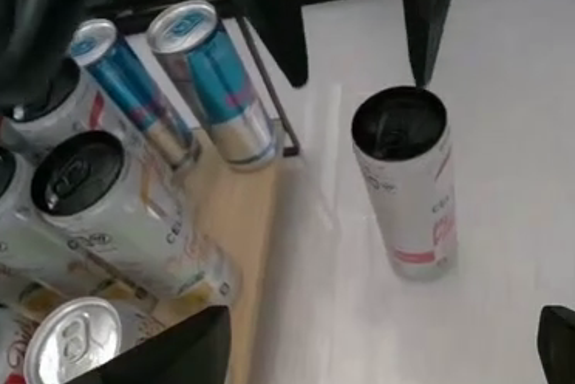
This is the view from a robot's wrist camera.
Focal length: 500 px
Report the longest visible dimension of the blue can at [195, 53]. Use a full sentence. The real-world length of the blue can at [195, 53] comes to approximately 13.8 cm.
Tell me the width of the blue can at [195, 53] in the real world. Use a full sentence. The width across the blue can at [195, 53] works out to 4.9 cm.
